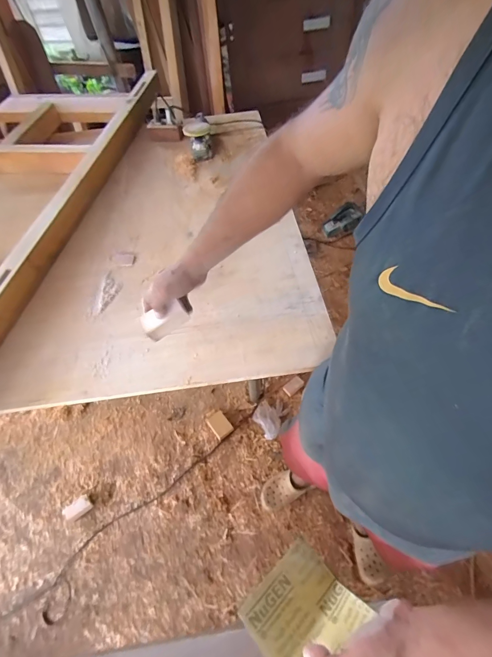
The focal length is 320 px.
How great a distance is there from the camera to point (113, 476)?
1346mm

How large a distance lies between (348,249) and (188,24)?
1.574 meters

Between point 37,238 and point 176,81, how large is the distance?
5.577ft

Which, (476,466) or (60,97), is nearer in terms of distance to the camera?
(476,466)

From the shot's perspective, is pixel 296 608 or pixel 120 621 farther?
pixel 120 621

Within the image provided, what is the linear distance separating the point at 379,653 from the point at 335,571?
1.019 m

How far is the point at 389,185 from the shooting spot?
8.96 inches

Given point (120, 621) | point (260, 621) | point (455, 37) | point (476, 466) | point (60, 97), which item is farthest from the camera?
point (60, 97)

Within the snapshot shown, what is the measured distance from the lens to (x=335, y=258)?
2054 mm

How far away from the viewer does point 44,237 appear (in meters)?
0.841

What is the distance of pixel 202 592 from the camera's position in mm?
1095

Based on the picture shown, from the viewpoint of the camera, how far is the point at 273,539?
119.7 centimetres

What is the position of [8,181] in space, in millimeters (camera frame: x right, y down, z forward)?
(-859, -529, 1159)

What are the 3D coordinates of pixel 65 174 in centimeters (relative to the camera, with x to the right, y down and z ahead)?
(-64.0, -54.6, 113.7)

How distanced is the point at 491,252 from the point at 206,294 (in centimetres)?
63.4

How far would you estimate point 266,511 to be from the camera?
49.28 inches

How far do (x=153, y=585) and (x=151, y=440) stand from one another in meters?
0.515

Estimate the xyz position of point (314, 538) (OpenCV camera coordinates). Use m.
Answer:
(0.255, 0.776, 1.187)

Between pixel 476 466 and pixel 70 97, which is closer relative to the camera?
pixel 476 466

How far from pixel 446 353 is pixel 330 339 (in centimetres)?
47.2

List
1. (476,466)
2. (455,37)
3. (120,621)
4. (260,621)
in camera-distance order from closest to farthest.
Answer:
(455,37) < (476,466) < (260,621) < (120,621)

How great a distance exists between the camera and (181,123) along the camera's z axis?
3.971ft

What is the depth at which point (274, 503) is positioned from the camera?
122.0 centimetres
